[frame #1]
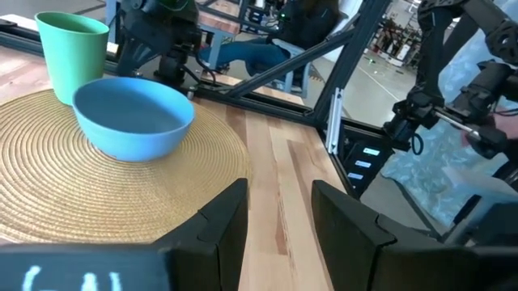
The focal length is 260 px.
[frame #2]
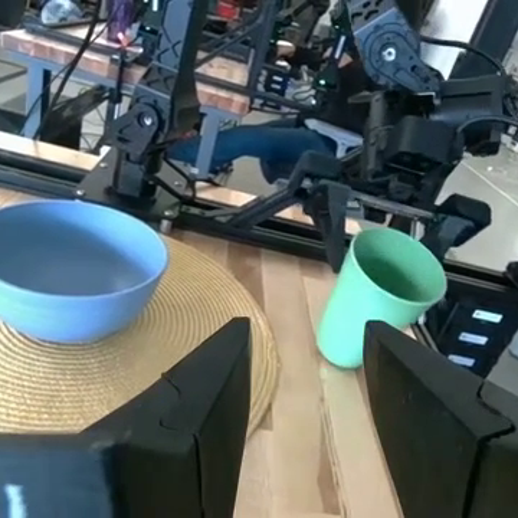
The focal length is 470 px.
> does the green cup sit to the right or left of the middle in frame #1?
left
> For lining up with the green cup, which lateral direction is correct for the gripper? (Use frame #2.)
right
